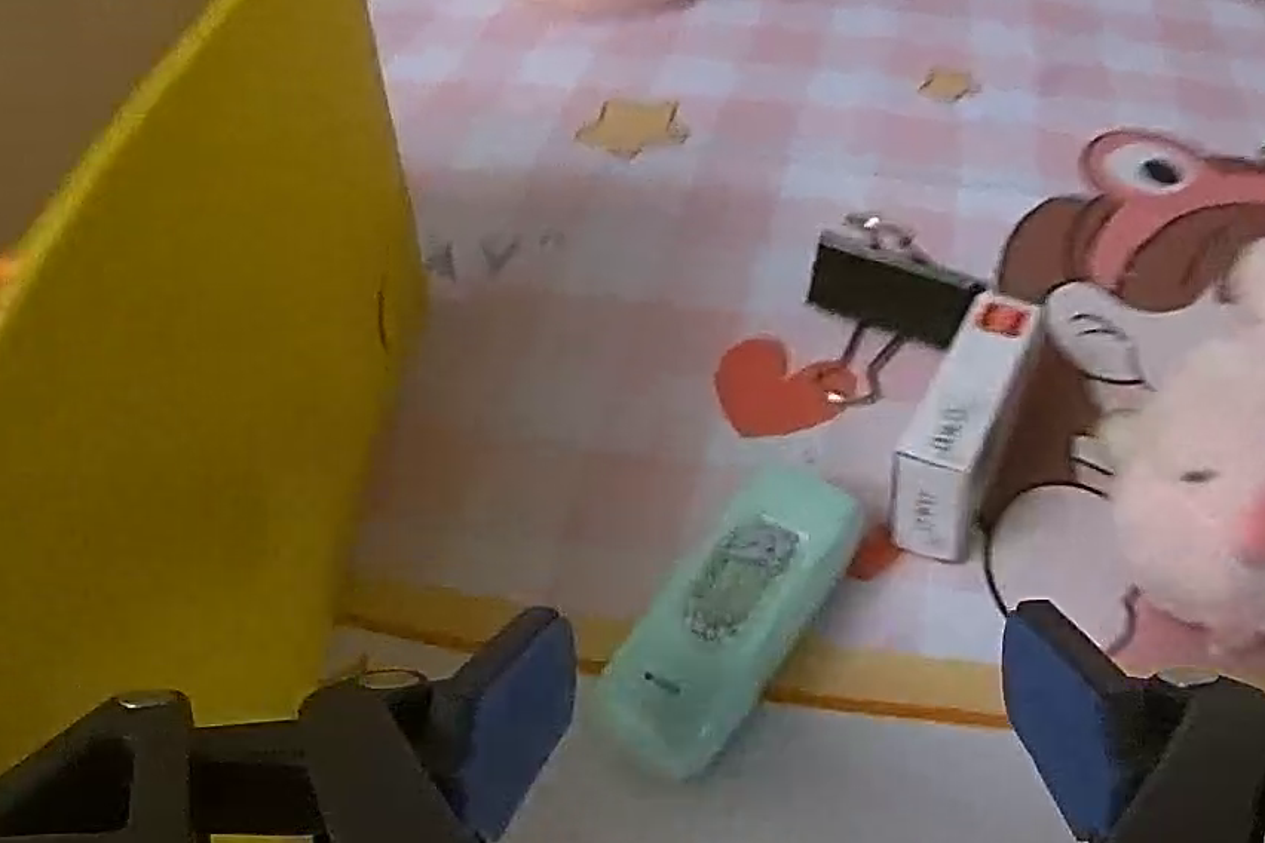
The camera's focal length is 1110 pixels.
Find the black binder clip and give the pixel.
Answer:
(891, 287)
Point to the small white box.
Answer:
(973, 420)
